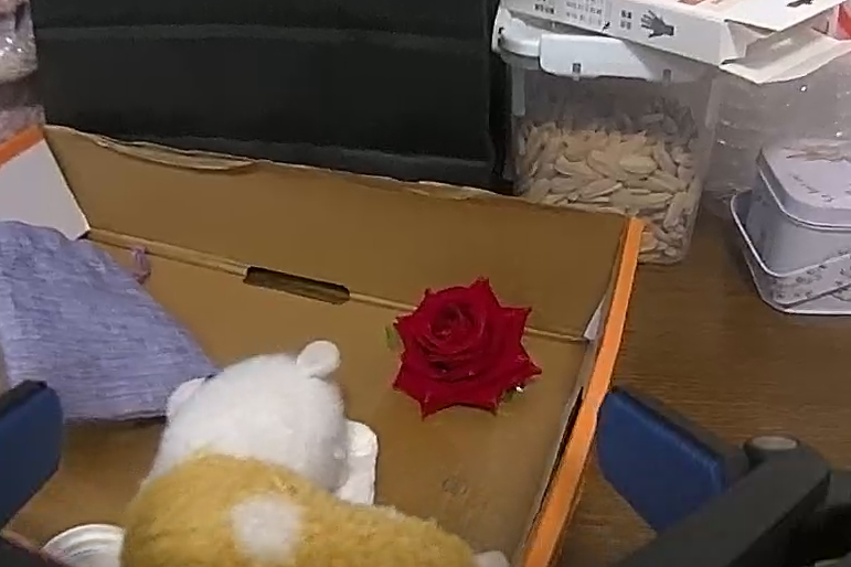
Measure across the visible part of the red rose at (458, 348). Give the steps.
Real size ≈ 4.9 cm
Edge pixels: (402, 358), (521, 339)
Size in the image = sqrt((521 - 402)^2 + (358 - 339)^2) = 121 px
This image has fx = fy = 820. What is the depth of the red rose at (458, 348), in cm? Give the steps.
Depth = focal length * real size / size in the image = 820 * 4.9 / 121 = 33.2 cm
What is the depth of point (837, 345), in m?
0.331
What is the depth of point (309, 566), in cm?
19.3
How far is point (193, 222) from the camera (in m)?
0.429
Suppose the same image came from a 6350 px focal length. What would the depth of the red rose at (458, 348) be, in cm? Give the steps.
Depth = focal length * real size / size in the image = 6350 * 4.9 / 121 = 257.1 cm
